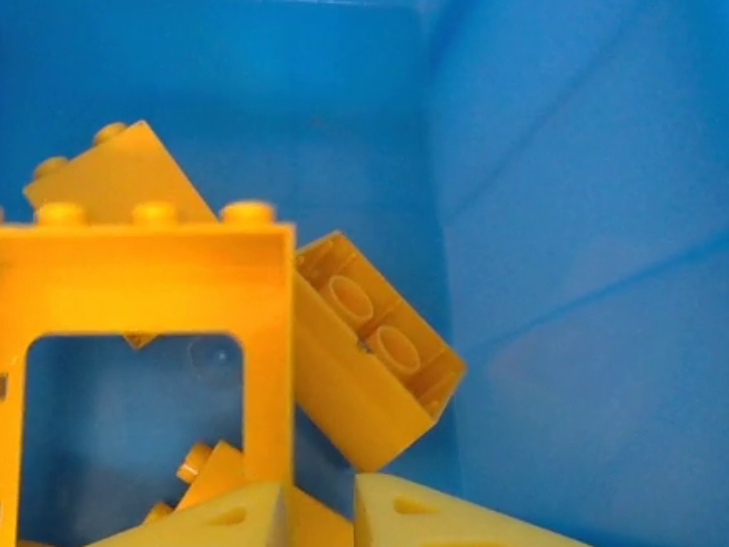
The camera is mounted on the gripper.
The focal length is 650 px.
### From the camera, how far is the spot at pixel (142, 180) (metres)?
0.140 m

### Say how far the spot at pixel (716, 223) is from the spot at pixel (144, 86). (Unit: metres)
0.150 m

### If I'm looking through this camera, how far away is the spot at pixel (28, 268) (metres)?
0.112 m

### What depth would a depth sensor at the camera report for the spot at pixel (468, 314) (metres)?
0.168 m

